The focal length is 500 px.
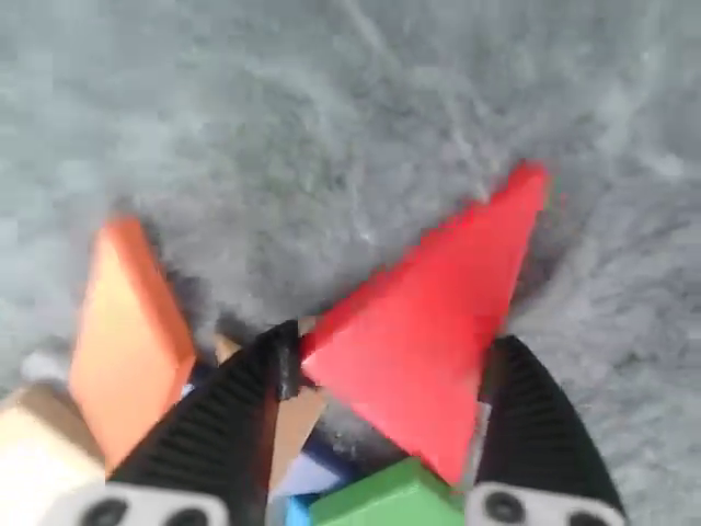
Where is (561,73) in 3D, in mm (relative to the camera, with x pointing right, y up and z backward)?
(40, 34, -93)

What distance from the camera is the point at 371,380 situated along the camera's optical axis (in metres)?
0.115

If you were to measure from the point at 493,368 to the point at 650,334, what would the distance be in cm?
4.4

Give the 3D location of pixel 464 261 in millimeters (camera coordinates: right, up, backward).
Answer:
(26, -1, -107)

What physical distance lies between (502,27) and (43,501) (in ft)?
0.572

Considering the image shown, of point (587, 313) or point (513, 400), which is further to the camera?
point (587, 313)

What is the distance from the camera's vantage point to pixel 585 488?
7.7 cm

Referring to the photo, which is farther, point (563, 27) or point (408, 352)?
point (408, 352)

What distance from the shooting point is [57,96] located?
0.099 m

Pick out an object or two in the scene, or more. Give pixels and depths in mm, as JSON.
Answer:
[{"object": "red triangle", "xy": [432, 352], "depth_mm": 115}]

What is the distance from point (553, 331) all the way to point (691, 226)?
0.123ft

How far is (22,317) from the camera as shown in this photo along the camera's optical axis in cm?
12.7

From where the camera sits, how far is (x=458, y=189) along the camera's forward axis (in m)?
0.105

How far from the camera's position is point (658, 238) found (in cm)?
10.9

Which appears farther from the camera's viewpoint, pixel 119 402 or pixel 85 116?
pixel 119 402

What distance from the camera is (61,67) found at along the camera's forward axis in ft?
0.315

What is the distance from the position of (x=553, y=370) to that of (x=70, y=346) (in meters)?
0.126

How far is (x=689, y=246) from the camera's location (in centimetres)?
11.0
